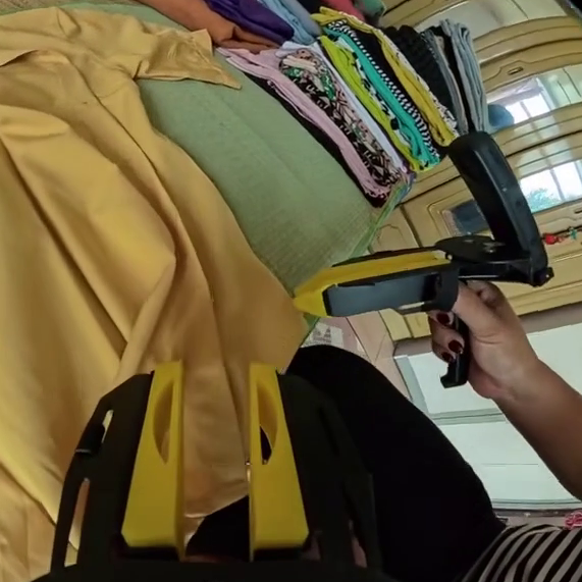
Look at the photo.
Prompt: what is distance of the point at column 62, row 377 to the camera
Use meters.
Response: I'd say 0.118 m.

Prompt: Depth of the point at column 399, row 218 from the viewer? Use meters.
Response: The depth is 1.395 m.

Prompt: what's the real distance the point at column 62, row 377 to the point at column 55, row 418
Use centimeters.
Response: Estimated: 2.4 cm.

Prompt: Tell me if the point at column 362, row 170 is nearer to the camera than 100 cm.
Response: Yes.

